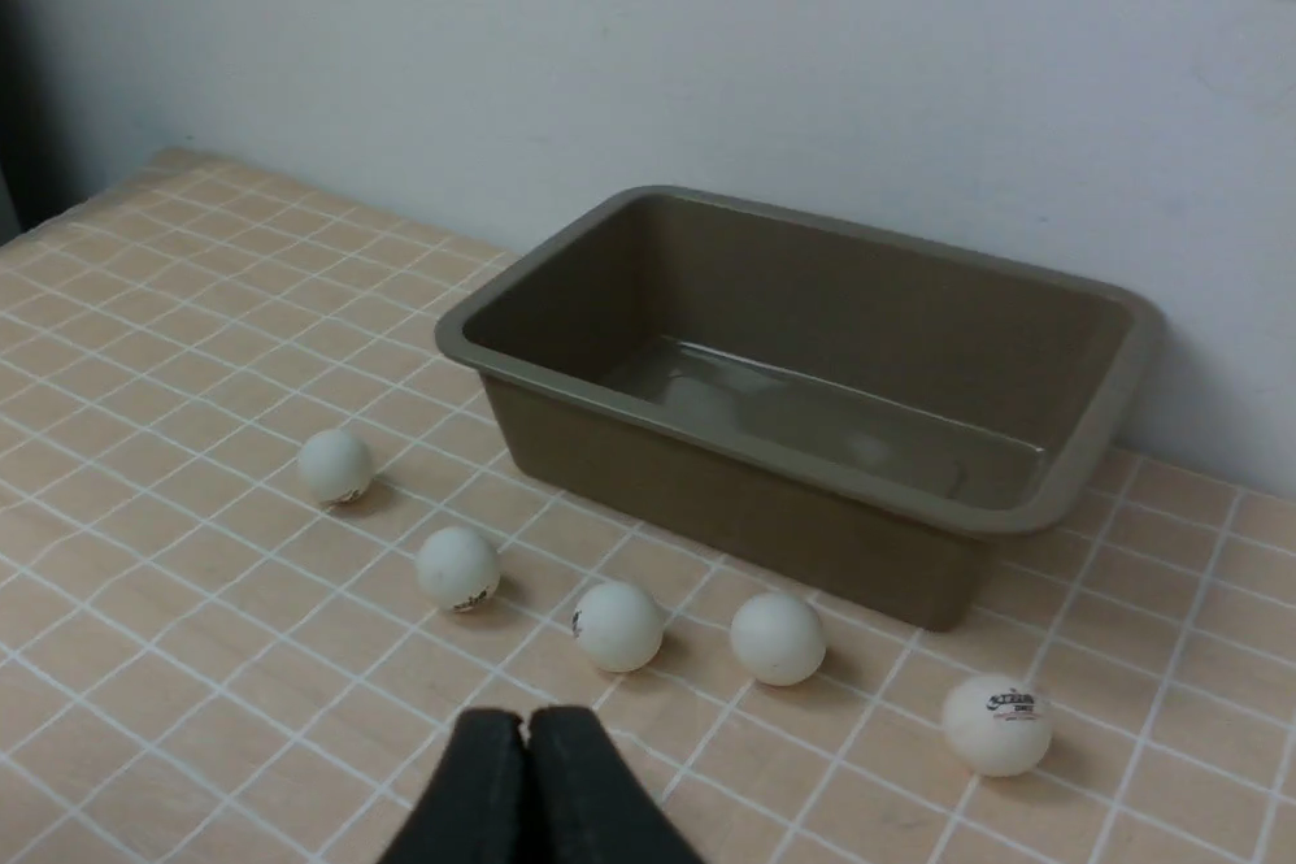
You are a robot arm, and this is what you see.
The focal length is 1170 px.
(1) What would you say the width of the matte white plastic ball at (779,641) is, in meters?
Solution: 0.040 meters
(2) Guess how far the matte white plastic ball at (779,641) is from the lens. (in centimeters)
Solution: 49.2 centimeters
